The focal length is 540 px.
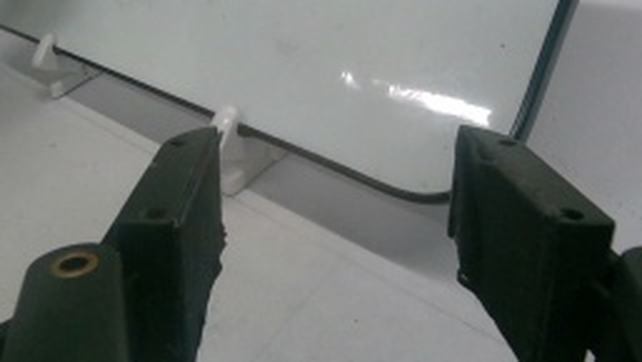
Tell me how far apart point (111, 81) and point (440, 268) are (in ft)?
0.806

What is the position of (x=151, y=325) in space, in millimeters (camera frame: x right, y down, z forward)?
(-24, 21, 78)

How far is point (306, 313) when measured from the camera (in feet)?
0.649

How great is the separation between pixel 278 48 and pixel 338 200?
0.069 metres

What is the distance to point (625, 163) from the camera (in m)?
0.224

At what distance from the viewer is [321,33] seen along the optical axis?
0.705 ft

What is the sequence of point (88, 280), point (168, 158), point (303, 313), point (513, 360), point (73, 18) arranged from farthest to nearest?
point (73, 18), point (303, 313), point (513, 360), point (168, 158), point (88, 280)

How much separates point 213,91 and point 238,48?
2.2 cm

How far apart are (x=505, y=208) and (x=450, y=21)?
0.119 meters

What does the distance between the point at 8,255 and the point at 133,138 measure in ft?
0.281

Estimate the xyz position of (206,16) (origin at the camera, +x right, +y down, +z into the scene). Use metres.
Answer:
(-0.055, -0.079, 0.252)

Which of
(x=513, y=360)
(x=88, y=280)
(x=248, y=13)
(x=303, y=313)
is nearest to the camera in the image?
(x=88, y=280)

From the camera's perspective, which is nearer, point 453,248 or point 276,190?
point 453,248

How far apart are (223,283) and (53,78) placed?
0.221m

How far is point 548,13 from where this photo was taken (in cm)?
17.0

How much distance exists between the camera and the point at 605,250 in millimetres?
74

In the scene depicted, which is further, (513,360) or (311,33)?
(311,33)

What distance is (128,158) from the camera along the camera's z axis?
0.918 ft

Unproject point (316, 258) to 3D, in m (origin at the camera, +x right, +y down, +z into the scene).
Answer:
(-0.002, 0.030, 0.214)

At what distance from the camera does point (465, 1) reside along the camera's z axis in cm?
18.4

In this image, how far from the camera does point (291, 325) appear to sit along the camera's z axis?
0.195 metres

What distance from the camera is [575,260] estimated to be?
75 mm

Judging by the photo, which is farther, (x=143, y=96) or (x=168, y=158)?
(x=143, y=96)
